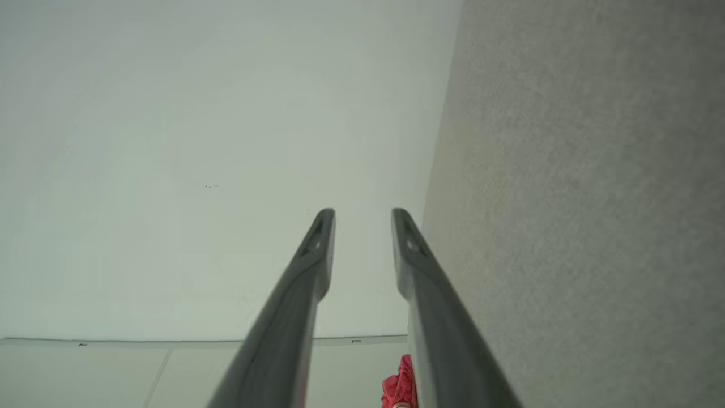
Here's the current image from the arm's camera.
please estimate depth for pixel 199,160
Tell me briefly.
Maybe 651mm.
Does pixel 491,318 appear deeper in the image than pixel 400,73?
No
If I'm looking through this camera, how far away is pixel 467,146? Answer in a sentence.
Its depth is about 247mm.
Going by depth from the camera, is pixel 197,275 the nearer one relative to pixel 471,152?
No
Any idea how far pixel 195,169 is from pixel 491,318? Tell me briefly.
About 695mm apart.
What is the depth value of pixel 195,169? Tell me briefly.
Approximately 664mm.
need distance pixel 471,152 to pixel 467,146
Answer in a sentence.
It comes to 9mm.
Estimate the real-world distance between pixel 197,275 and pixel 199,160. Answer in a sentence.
I'd say 360mm.
